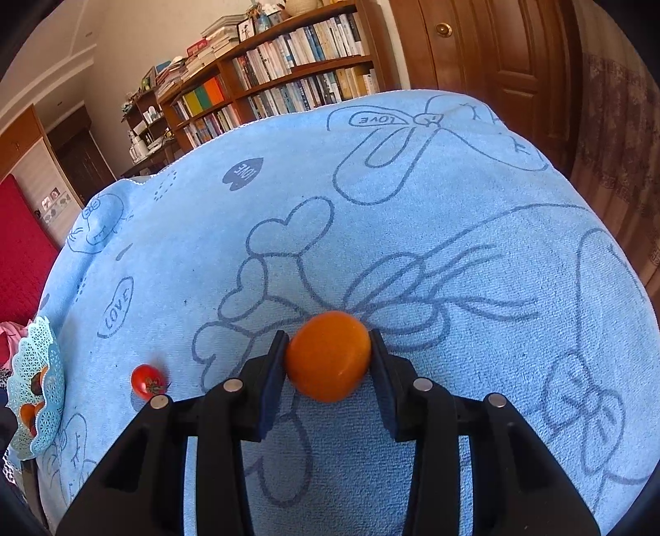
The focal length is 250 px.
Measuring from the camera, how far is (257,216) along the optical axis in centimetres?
22.2

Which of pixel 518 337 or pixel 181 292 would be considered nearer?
pixel 518 337

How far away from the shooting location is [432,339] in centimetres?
11.6

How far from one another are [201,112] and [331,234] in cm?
177.0

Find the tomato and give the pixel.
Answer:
(147, 382)

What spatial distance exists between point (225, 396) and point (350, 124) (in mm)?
357

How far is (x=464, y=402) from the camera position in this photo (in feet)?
0.228

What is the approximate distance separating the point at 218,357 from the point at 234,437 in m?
0.096

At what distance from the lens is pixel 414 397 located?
7.1 cm

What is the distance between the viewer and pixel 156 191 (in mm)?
386

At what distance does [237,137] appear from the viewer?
375 millimetres

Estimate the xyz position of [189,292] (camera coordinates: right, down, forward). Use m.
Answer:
(-0.114, 0.017, 0.189)

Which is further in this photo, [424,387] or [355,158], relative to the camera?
[355,158]

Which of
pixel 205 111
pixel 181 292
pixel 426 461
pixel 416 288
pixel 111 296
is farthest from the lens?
pixel 205 111

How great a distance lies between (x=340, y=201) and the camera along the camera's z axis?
201 millimetres

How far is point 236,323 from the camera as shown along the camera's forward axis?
15.5 centimetres

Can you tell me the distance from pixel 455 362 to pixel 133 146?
2843 millimetres

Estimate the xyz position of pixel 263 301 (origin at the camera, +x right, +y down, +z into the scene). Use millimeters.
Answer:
(-42, 19, 161)
